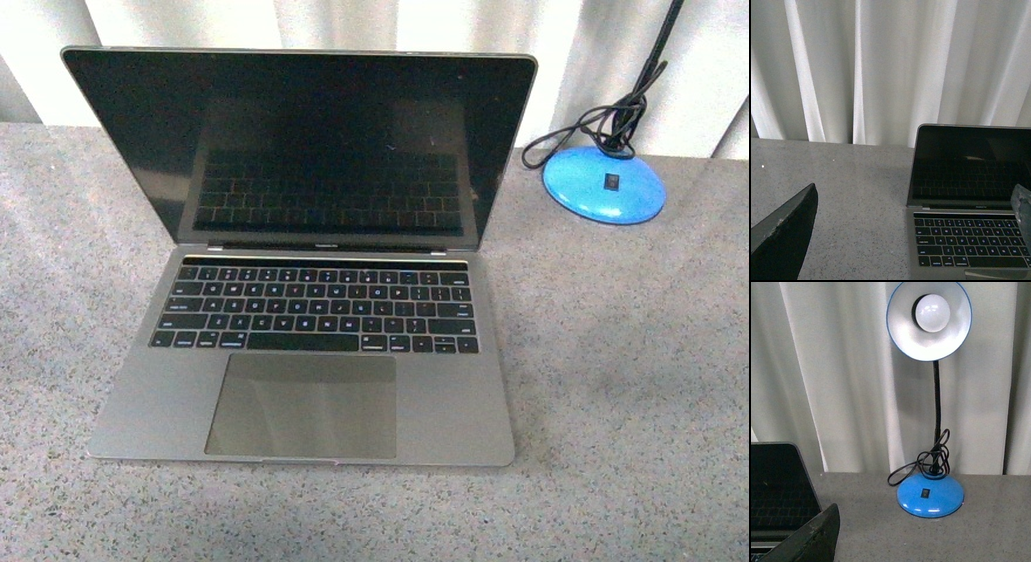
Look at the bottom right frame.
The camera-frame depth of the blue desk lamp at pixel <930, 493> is 541 millimetres.
